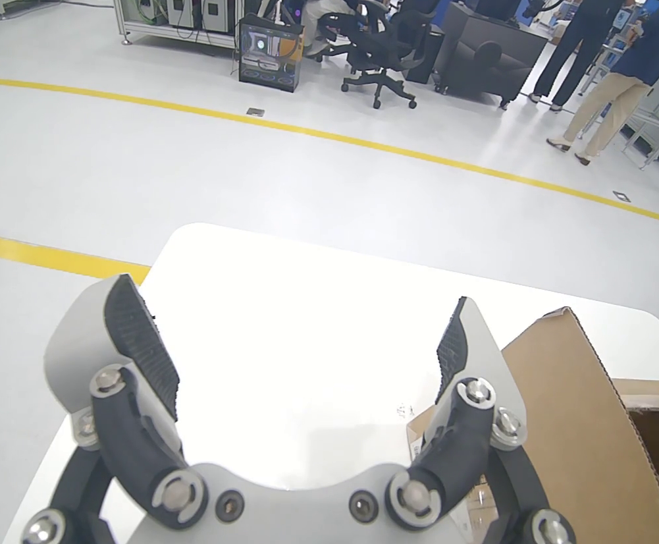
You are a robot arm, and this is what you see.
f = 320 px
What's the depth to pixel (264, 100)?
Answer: 91.9 inches
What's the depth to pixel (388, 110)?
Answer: 103.2 inches
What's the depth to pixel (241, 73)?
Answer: 98.3 inches
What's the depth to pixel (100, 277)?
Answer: 44.2 inches
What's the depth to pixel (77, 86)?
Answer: 79.3 inches
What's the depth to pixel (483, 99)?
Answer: 130.0 inches
